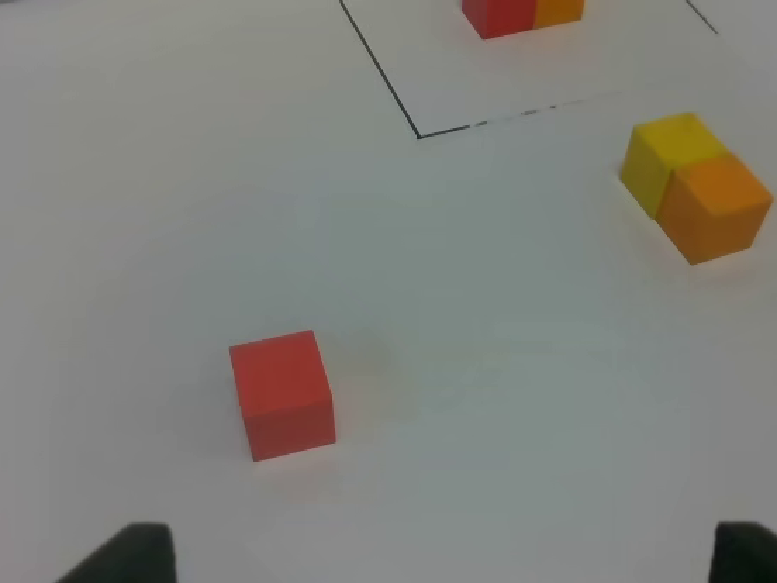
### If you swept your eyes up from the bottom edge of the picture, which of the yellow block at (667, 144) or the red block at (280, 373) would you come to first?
the red block

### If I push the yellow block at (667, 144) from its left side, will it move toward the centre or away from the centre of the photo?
away from the centre

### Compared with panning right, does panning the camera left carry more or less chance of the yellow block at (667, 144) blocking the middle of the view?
less

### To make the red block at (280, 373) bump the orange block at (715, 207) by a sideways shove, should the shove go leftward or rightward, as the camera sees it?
rightward

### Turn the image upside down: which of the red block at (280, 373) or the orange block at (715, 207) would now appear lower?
the orange block

